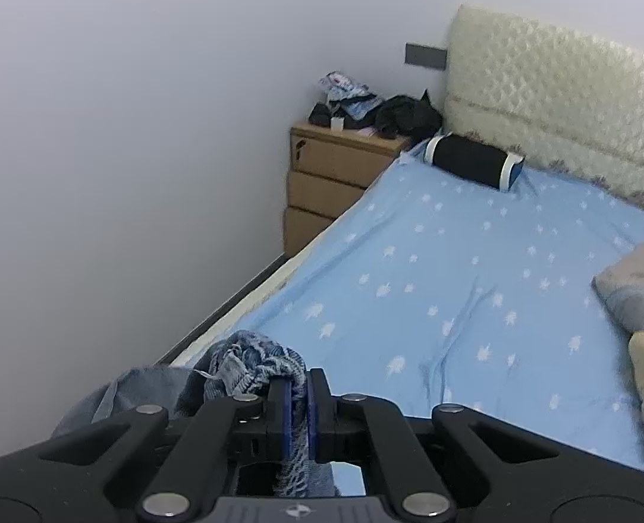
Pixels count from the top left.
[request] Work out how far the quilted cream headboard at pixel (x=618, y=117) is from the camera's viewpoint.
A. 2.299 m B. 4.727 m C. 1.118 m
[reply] C. 1.118 m
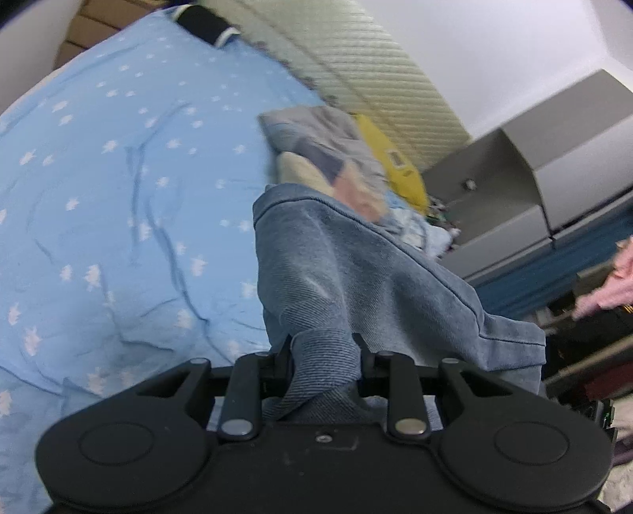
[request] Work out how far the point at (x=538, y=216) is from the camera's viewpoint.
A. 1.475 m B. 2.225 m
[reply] A. 1.475 m
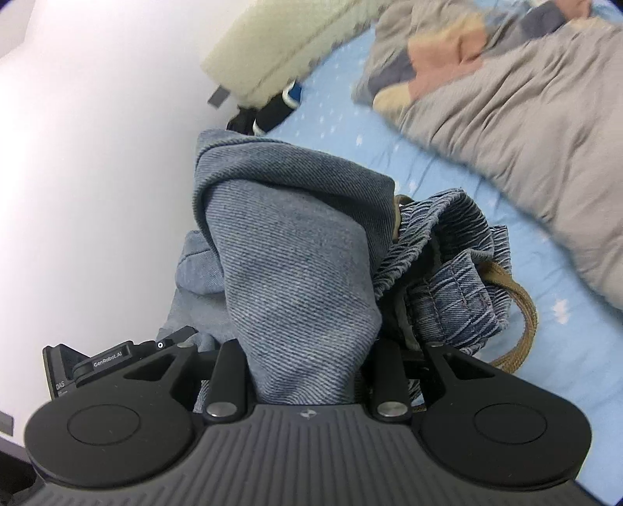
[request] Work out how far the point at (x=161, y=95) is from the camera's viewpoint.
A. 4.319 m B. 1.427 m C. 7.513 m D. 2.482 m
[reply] B. 1.427 m
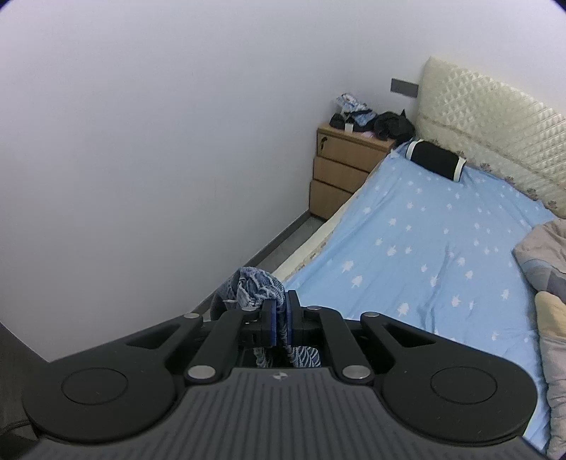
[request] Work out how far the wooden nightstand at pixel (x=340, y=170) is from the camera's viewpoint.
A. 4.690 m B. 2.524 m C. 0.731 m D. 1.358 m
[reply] D. 1.358 m
